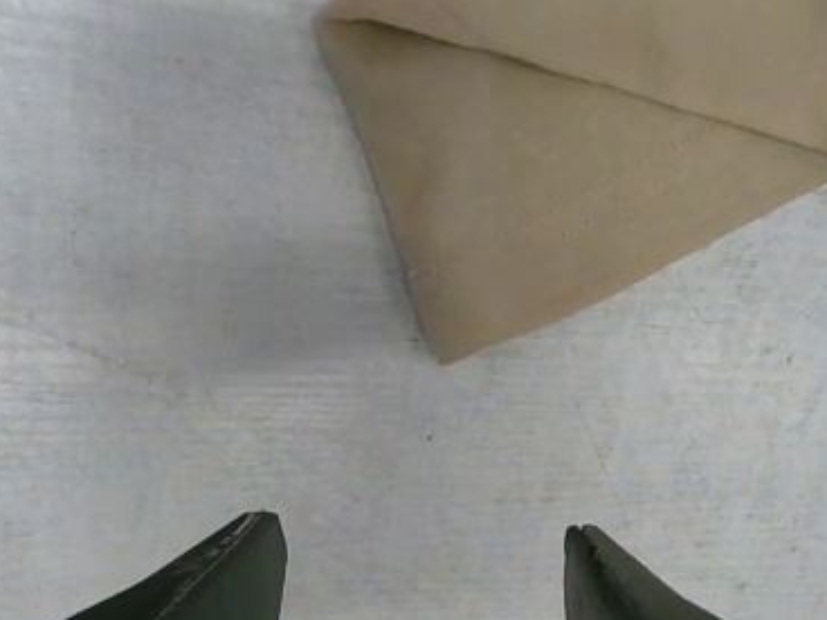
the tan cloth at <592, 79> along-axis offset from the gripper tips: 11.0 centimetres
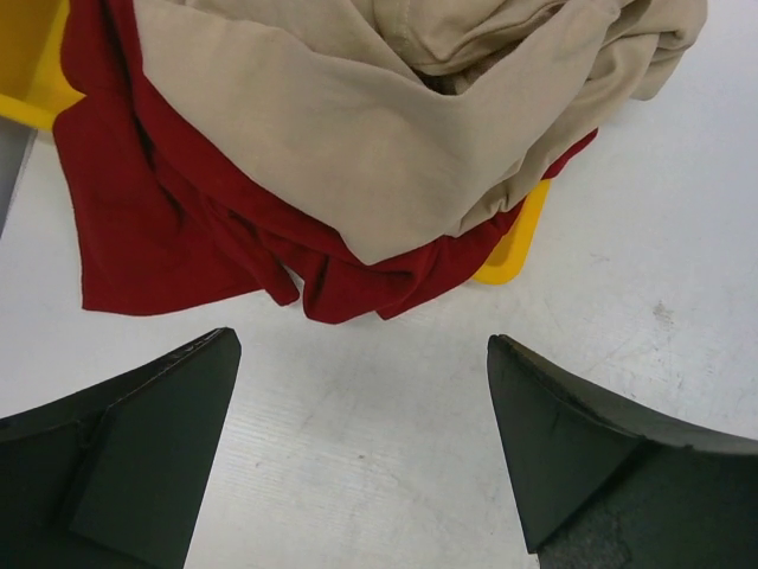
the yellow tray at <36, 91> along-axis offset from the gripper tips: 22.7 centimetres
